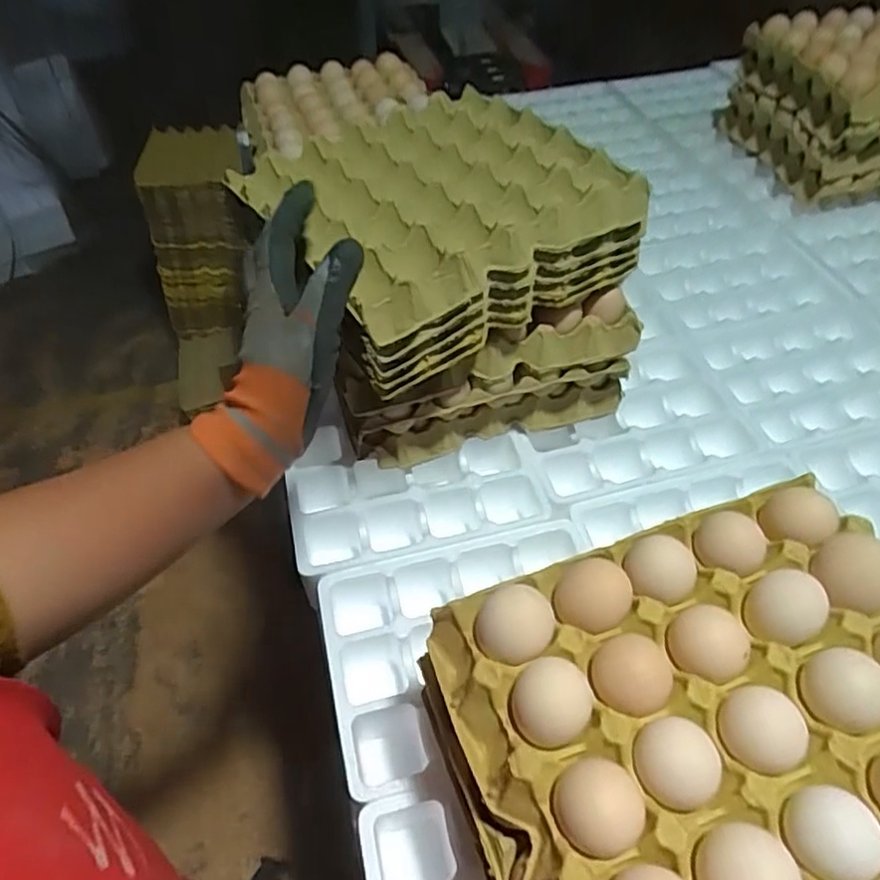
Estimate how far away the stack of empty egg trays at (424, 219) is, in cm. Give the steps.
Endpoints: (356, 321), (643, 176)
True size ≈ 29.4 cm
Size in the image = √((643 - 356)² + (321 - 176)²) = 322 px
Focal length ≈ 630 px
Distance from the camera = focal length × true size / size in the image = 630 × 29.4 / 322 = 57.5 cm
